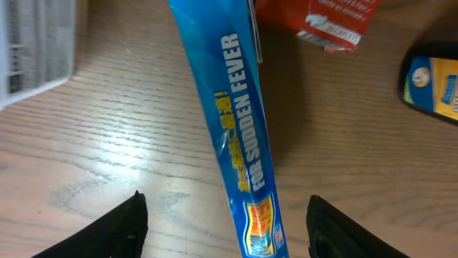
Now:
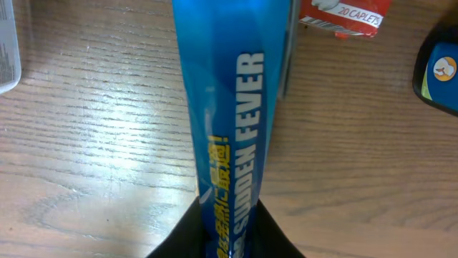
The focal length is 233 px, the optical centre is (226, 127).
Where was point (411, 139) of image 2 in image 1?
[399, 140]
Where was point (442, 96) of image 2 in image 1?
[421, 100]
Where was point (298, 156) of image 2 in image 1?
[300, 152]
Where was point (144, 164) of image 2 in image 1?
[165, 155]
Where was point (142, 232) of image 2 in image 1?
[155, 220]
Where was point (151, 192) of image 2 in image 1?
[168, 181]
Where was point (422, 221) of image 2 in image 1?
[413, 219]
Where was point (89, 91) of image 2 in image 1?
[124, 88]
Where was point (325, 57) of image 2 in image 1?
[323, 66]
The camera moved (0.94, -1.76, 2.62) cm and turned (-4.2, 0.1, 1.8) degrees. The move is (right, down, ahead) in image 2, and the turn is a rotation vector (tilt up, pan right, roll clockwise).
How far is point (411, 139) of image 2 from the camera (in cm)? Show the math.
Same point in image 1: (399, 140)
Lens distortion: small
Without the rotation = (399, 140) rotated by (4.2, -0.1, -1.8) degrees = (398, 117)
Disparity in y = 117 - 139 = -22 px
Pixels from centre = 117 - 127 = -10 px
Depth = (focal length × move down - pixels from centre × move ahead) / disparity = (233 × (-1.76) - (-10) × 2.62) / (-22) = (-410.08 - (-26.2)) / (-22) = -383.88 / (-22) = 17.4 cm
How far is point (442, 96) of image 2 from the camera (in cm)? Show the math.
Same point in image 1: (421, 100)
Lens distortion: small
Without the rotation = (421, 100) rotated by (4.2, -0.1, -1.8) degrees = (421, 76)
Disparity in x = 421 - 442 = -21 px
Pixels from centre = 421 - 226 = 195 px
Depth = (focal length × move right - pixels from centre × move ahead) / disparity = (233 × 0.94 - 195 × 2.62) / (-21) = (219.02 - 510.9) / (-21) = -291.88 / (-21) = 13.9 cm
